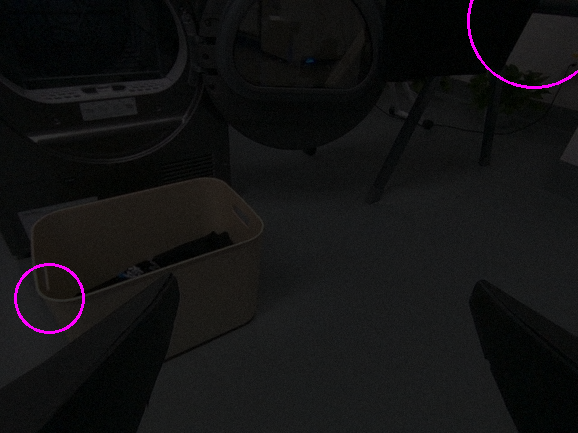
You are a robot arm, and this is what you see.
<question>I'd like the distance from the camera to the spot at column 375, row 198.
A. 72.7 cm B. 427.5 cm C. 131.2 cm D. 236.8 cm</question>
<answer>C</answer>
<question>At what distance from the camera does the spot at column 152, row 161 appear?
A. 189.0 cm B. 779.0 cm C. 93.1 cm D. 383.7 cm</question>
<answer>C</answer>
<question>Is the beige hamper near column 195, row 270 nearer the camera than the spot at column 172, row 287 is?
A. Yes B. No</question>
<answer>B</answer>
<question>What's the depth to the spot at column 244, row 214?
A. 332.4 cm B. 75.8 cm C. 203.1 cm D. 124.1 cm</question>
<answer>B</answer>
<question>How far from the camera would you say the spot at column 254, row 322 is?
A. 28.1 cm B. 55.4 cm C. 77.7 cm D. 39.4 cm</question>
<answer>C</answer>
